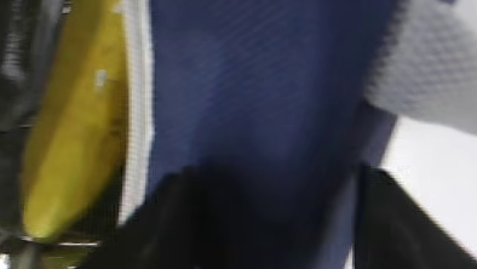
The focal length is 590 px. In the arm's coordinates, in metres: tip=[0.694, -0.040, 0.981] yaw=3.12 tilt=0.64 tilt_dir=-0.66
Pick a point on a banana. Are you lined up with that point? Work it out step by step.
Banana: at (81, 108)
Where the gripper would land, going straight down: (270, 210)
Error right in the picture ≈ -0.134 m
Error up in the picture ≈ 0.008 m
Picture right, in the arm's axes = (cos(yaw), sin(yaw)) = (cos(3.12), sin(3.12)) = (-1.000, 0.022)
Picture up, in the arm's axes = (-sin(yaw), cos(yaw)) = (-0.022, -1.000)
Move = error right × picture right + error up × picture up = -0.134 × (-1.000, 0.022) + 0.008 × (-0.022, -1.000) = (0.134, -0.011) m
New position = tip + move = (0.694, -0.040) + (0.134, -0.011) = (0.828, -0.051) m
Length of the move = √(0.134² + (-0.011)²) = 0.134 m
Lined up (within 0.02 m)? 0.134 ≥ 0.02, so no
